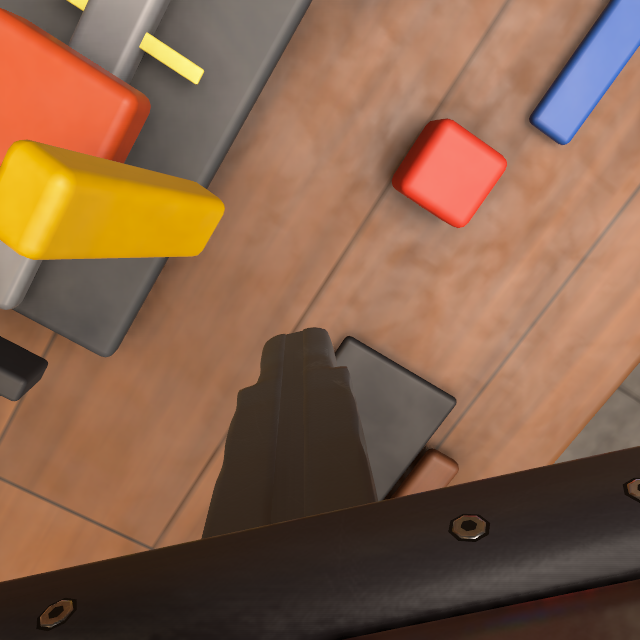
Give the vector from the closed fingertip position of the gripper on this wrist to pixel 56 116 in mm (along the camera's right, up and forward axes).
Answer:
(-106, 101, 51)

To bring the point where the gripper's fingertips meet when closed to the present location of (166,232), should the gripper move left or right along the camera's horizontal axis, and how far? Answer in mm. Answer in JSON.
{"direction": "left", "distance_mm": 49}

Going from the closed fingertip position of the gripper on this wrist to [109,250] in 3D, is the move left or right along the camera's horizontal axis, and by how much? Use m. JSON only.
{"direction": "left", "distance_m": 0.061}

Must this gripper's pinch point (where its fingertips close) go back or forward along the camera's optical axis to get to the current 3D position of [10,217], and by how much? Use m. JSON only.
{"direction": "back", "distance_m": 0.039}

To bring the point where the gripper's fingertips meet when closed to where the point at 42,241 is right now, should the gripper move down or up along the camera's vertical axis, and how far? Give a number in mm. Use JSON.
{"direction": "up", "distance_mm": 35}

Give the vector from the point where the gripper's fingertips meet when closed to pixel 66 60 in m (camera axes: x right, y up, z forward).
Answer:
(-0.099, 0.122, 0.045)

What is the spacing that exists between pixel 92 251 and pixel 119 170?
2.7 cm

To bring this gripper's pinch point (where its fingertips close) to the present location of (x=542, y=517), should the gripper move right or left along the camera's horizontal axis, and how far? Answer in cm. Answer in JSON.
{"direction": "right", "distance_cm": 3.1}

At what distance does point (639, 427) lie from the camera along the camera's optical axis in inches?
50.67

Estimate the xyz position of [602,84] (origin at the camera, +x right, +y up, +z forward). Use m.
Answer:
(0.158, 0.132, 0.312)

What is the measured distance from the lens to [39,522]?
1.314 ft

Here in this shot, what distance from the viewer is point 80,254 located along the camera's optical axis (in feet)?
0.540

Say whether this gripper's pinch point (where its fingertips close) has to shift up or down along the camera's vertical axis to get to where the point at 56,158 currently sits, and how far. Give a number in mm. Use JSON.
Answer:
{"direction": "up", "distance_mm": 57}

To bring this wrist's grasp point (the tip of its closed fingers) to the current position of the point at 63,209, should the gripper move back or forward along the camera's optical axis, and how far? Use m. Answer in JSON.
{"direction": "back", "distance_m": 0.039}

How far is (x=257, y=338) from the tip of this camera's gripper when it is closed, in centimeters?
18.1

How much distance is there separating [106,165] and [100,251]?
2.6cm

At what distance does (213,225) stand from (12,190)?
3.68 inches

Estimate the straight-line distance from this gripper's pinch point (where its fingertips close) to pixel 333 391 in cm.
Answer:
5.4

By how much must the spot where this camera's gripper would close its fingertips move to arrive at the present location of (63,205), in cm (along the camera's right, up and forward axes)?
(-6.1, 4.5, -4.0)

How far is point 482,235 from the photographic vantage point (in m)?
0.347
